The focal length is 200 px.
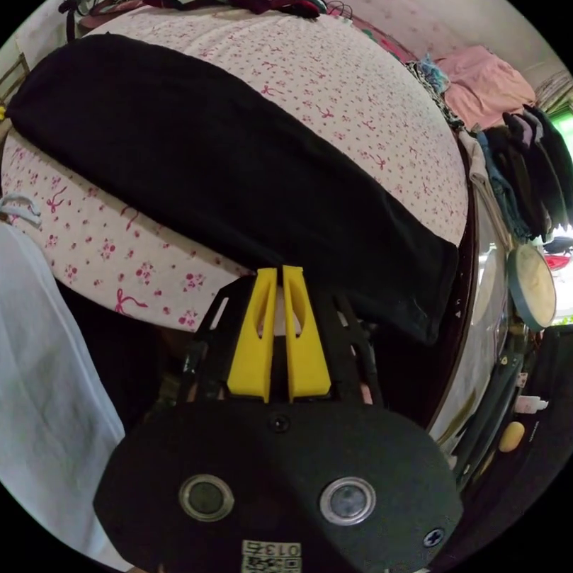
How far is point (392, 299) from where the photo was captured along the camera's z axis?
21.6 cm

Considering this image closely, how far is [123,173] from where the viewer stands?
0.130 meters

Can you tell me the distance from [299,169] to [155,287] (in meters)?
0.181

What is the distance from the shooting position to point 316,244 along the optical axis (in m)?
0.190

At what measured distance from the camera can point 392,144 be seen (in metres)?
0.271

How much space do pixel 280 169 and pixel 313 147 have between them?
0.050 metres

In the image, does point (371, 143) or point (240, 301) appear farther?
point (371, 143)

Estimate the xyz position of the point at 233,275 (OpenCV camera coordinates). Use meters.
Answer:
(-0.049, -0.009, 0.178)

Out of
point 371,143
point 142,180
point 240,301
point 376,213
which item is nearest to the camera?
point 240,301

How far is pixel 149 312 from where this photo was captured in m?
0.149

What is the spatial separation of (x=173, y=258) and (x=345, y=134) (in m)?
0.283

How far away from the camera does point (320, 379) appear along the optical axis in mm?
64

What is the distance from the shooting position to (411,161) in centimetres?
28.6

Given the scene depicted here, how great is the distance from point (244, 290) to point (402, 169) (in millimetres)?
343

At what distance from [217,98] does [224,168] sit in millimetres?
100

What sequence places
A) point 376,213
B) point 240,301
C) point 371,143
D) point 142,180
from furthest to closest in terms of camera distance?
1. point 371,143
2. point 376,213
3. point 142,180
4. point 240,301

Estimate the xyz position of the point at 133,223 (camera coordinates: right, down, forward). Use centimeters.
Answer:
(-14.1, -5.6, 14.5)

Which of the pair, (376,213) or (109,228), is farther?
(376,213)

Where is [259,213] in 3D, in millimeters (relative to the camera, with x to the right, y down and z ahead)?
(-24, -66, 173)

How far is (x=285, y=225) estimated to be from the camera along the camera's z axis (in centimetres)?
18.1

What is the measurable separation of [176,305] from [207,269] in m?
0.042

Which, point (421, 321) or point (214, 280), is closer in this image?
point (214, 280)

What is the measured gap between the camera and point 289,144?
0.179 metres
